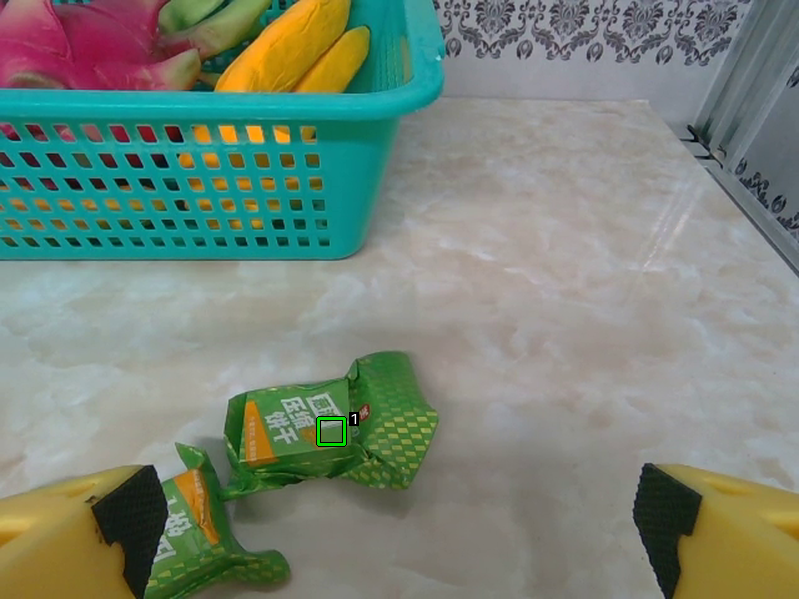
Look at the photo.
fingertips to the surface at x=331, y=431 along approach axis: 7.2 cm
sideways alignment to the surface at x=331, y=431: 2.5 cm left
